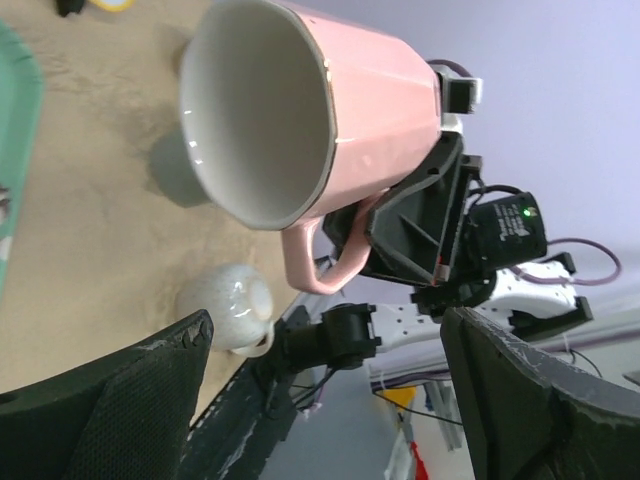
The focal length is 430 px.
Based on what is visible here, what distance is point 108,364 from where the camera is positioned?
10.0 cm

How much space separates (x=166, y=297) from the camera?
0.482m

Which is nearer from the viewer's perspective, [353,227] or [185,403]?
[185,403]

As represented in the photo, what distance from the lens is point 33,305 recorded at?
1.156 feet

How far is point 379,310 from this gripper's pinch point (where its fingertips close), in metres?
0.464

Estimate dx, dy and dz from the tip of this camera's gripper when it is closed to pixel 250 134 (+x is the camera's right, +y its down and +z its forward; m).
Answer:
(-0.037, -0.074, 0.051)

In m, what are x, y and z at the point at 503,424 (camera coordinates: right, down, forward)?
(0.045, 0.045, 0.101)

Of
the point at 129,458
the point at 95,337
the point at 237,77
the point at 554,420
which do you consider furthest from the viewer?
the point at 95,337

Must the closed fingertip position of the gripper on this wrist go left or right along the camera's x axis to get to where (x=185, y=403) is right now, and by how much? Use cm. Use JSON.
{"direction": "left", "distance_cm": 4.4}

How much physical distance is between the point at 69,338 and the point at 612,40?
86.8cm

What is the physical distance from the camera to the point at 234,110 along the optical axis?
19.5 centimetres

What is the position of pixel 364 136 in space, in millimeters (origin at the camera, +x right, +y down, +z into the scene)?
(16, -36, 149)

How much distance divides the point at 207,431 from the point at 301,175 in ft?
1.266

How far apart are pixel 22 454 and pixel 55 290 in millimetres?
349

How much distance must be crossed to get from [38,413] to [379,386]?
0.941 metres

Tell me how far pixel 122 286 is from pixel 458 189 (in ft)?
1.086

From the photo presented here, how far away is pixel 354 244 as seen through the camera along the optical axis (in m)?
0.206

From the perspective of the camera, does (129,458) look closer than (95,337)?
Yes

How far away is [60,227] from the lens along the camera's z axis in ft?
1.285

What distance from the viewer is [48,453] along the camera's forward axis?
73mm

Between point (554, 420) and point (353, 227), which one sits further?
point (353, 227)

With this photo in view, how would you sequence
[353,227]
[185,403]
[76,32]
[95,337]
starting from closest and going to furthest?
[185,403]
[353,227]
[95,337]
[76,32]

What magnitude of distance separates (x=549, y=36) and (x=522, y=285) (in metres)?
0.494

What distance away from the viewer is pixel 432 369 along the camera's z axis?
35.33 inches

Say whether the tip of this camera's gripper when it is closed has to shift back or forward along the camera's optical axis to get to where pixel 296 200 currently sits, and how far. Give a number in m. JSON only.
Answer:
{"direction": "forward", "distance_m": 0.035}

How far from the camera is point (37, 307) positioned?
1.162 feet

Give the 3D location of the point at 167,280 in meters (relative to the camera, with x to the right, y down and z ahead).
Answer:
(-0.167, 0.045, 0.491)
